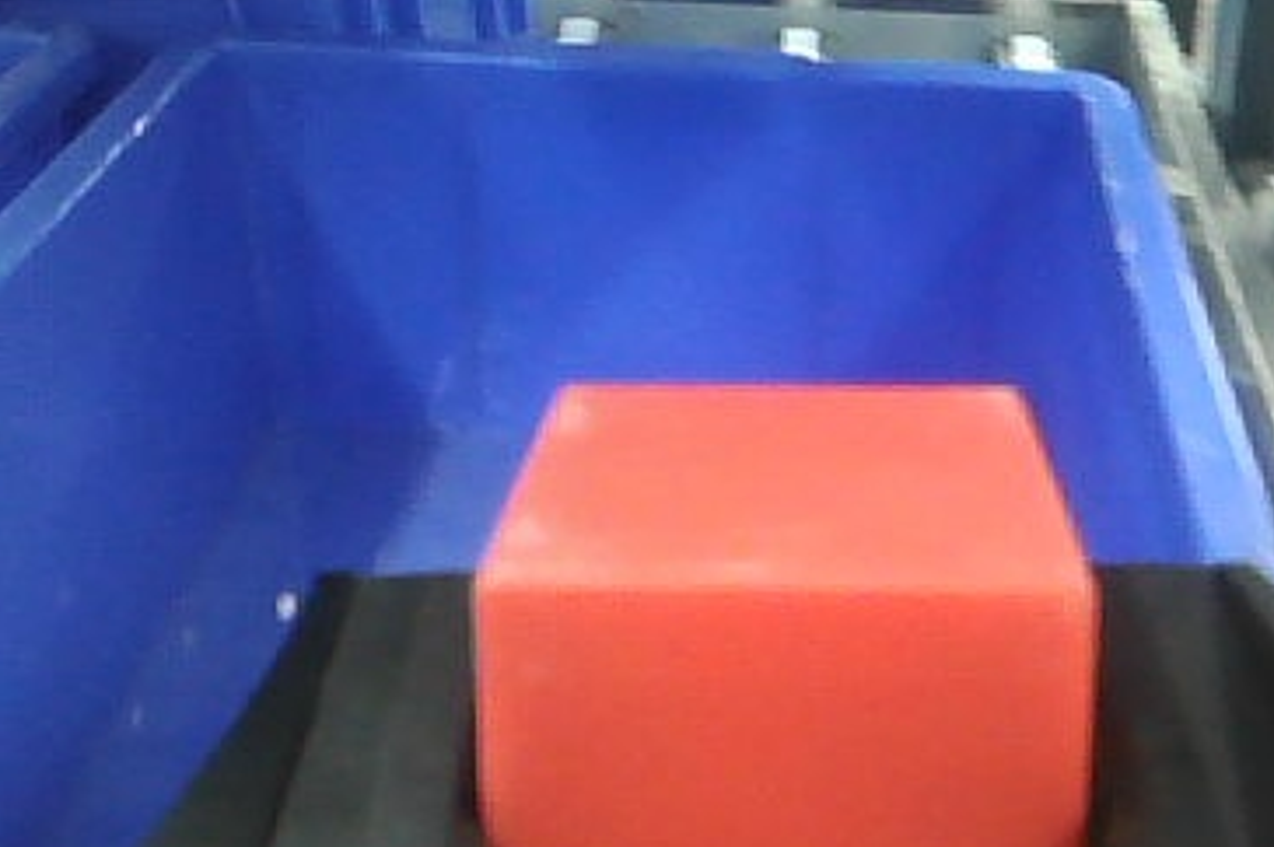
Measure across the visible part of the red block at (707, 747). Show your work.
Real size ≈ 3.5 cm
Opposite edges: (481, 747), (1090, 747)
Apparent size = 1090 − 481 = 609 px
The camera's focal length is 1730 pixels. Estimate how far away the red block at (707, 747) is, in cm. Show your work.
Distance = focal length × real size ÷ apparent size = 1730 × 3.5 ÷ 609 = 9.9 cm
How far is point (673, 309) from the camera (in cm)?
67.8
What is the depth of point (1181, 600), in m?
0.110
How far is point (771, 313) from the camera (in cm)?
67.6
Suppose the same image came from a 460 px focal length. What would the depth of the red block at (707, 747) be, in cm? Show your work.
Distance = focal length × real size ÷ apparent size = 460 × 3.5 ÷ 609 = 2.6 cm
